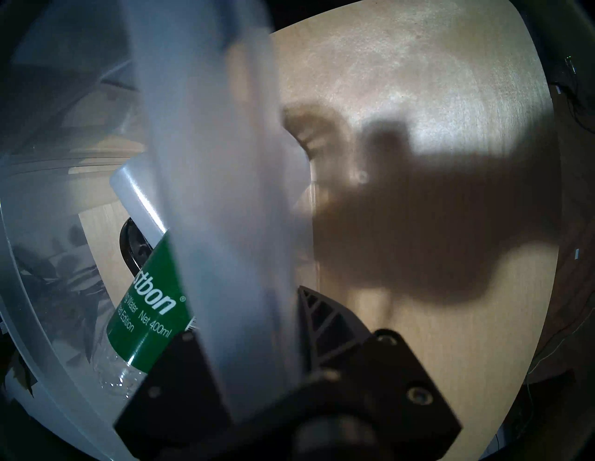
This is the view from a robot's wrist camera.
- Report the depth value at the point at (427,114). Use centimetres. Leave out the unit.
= 13.4
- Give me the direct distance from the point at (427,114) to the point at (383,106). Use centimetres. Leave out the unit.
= 2.9
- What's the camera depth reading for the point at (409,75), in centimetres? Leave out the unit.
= 13.0
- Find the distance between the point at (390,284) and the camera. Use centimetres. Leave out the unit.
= 17.7
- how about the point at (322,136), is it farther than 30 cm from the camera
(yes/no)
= No
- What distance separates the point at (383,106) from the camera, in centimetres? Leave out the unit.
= 14.2
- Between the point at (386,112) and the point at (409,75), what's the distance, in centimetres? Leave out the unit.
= 2.8
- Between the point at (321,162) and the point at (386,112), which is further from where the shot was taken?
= point at (321,162)
